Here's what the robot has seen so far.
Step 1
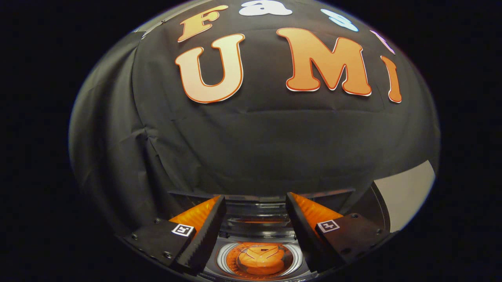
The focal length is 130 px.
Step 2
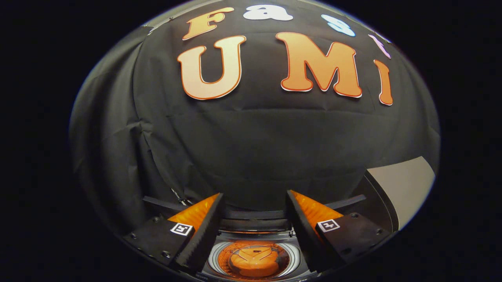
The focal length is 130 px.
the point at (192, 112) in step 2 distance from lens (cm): 55
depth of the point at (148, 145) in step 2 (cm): 54
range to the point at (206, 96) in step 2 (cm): 49
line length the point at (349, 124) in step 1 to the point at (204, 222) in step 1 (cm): 60
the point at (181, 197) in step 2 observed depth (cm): 77
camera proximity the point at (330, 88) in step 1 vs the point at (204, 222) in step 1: point at (204, 222) in step 1
